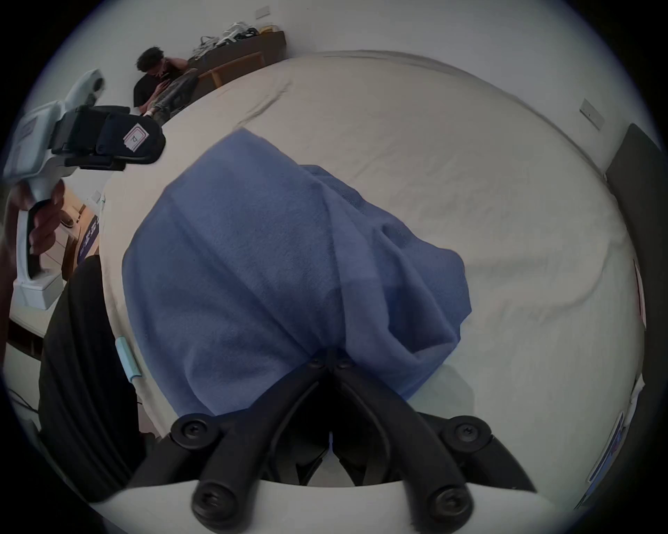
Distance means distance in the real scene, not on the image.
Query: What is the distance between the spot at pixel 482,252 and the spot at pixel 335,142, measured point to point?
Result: Approximately 188 mm.
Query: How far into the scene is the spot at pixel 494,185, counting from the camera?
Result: Approximately 155 mm.
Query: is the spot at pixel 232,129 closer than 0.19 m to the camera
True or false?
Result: False.
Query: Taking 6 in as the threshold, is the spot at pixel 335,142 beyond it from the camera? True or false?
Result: True.
